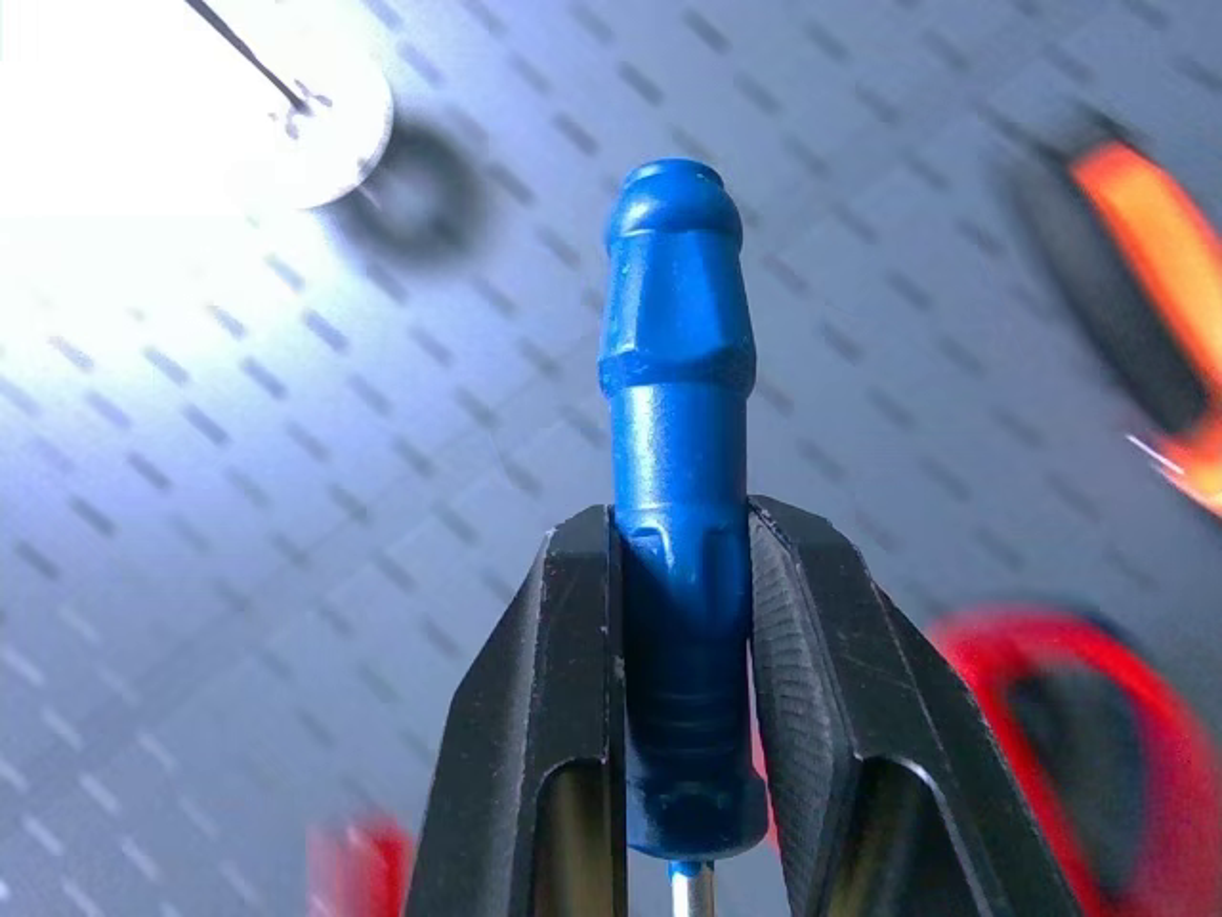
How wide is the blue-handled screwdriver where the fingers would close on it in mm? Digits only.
17

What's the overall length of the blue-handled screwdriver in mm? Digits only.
91

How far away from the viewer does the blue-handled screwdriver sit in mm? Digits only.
95

